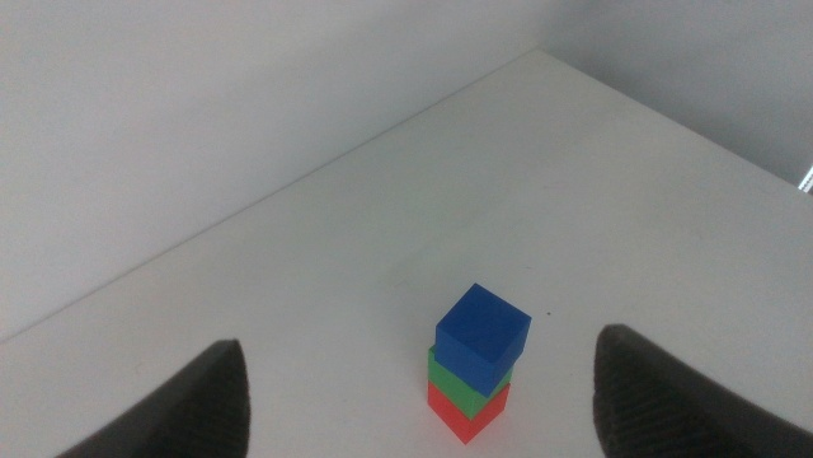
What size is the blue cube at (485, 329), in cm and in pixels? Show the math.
True size: about 6.7 cm
Opposite edges: (454, 373), (506, 302)
Size in the image = sqrt((506 - 454)^2 + (373 - 302)^2) = 88 px
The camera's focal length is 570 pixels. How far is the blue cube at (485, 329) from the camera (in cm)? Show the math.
Depth = focal length * true size / size in the image = 570 * 6.7 / 88 = 43.4 cm
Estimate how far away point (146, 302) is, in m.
0.63
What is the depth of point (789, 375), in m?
0.54
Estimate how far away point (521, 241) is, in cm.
66.5
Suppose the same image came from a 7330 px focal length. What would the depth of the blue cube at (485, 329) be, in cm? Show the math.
Depth = focal length * true size / size in the image = 7330 * 6.7 / 88 = 558.1 cm
